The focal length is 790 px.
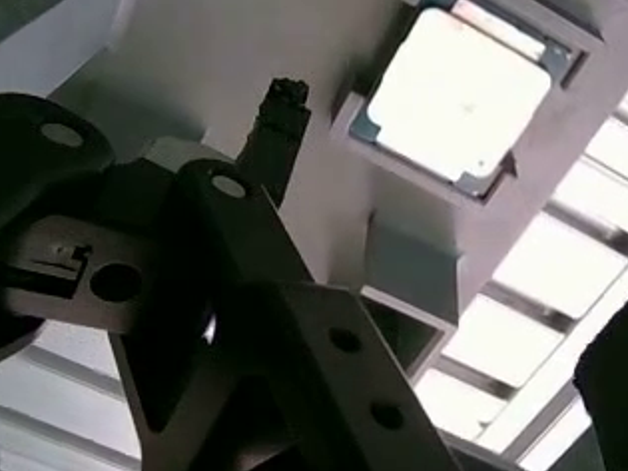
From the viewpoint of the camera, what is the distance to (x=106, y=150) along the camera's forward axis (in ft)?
0.356

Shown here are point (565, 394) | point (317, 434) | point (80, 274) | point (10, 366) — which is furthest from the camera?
point (10, 366)

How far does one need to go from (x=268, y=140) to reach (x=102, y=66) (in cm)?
14.2

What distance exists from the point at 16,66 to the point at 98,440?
0.216 meters

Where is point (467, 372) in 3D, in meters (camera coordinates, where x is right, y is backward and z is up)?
(0.061, -0.309, -0.054)

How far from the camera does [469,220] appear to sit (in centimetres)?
26.4

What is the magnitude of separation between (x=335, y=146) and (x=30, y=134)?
16.0 centimetres

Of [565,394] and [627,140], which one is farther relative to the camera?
[565,394]

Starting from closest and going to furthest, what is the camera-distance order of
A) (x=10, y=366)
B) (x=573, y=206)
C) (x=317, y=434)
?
(x=317, y=434) → (x=573, y=206) → (x=10, y=366)

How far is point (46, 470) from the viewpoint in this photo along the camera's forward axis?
364 mm

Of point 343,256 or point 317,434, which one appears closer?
point 317,434

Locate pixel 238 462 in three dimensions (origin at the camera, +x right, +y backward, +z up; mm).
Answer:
(-9, -95, -27)

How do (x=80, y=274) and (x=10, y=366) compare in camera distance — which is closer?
(x=80, y=274)

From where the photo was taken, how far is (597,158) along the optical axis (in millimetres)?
254

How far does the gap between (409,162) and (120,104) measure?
0.093 meters

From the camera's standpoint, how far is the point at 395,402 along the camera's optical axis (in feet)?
0.263

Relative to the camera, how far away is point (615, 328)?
14.2cm

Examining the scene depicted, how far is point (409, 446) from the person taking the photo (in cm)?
7.5

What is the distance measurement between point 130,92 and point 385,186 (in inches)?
3.35

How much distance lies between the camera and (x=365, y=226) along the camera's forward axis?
0.271 meters

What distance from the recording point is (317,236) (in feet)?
0.904

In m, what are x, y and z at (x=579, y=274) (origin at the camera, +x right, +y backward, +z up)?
(0.096, -0.278, -0.014)

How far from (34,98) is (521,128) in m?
0.153
